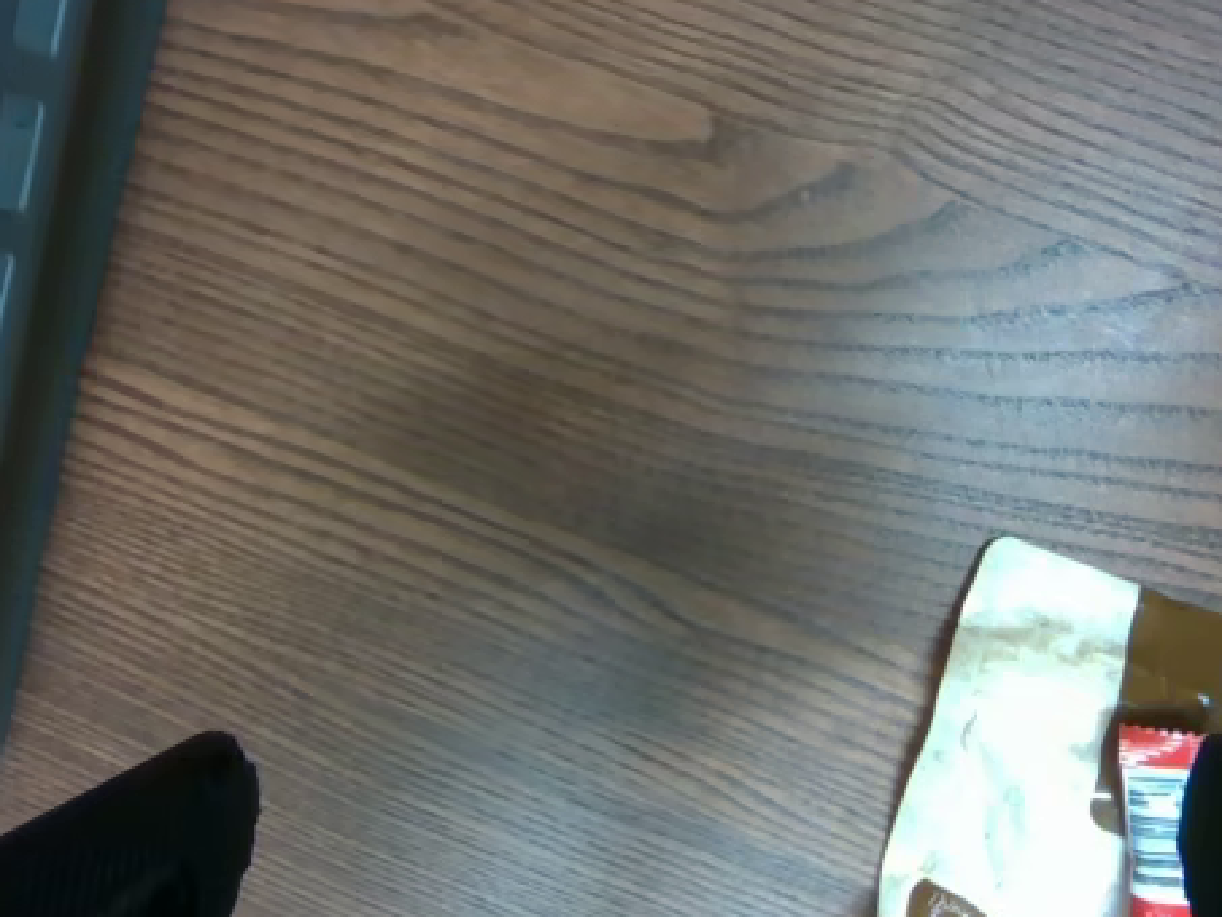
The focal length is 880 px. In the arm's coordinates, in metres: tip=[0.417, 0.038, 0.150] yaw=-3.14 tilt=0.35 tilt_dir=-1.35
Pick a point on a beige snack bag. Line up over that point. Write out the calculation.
Beige snack bag: at (1083, 656)
Going straight down, the gripper lands at: (747, 532)
Error right in the image ≈ 0.093 m
Error up in the image ≈ -0.032 m
Image right, in the arm's axes = (cos(yaw), sin(yaw)) = (cos(-3.14), sin(-3.14)) = (-1.000, -0.002)
Image up, in the arm's axes = (-sin(yaw), cos(yaw)) = (0.002, -1.000)
Move = error right × image right + error up × image up = 0.093 × (-1.000, -0.002) + (-0.032) × (0.002, -1.000) = (-0.093, 0.032) m
Goal = tip + move = (0.417, 0.038) + (-0.093, 0.032) = (0.324, 0.070) m
Distance to move = √((-0.093)² + 0.032²) = 0.098 m
Lined up already (within 0.02 m)? 0.098 ≥ 0.02, so no
